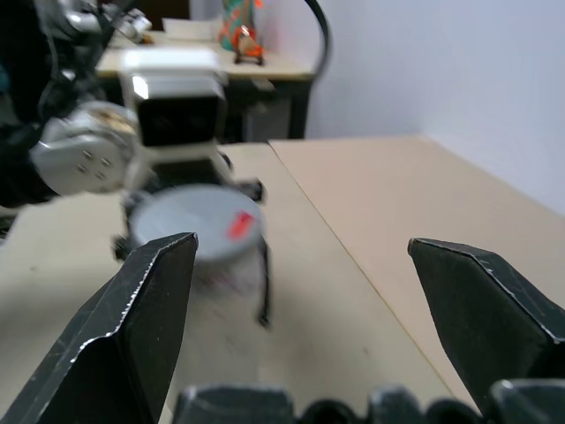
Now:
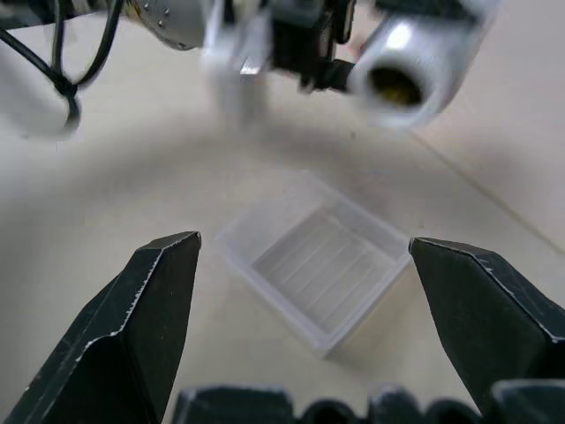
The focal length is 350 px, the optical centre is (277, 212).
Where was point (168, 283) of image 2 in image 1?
on the gripper
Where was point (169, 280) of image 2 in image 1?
on the gripper
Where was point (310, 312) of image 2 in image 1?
out of view
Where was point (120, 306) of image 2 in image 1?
on the gripper
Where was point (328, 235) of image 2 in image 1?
out of view
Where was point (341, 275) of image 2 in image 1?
out of view
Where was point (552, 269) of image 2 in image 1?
out of view
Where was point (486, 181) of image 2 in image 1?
out of view
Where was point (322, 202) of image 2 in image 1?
out of view
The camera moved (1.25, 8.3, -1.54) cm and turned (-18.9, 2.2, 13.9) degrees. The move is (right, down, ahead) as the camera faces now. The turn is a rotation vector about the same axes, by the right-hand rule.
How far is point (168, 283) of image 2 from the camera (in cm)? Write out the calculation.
Same point in image 1: it moves with the camera, so can't triangulate
Depth ≈ 7.6 cm
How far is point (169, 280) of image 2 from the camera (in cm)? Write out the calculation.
Same point in image 1: it moves with the camera, so can't triangulate
Depth ≈ 7.6 cm
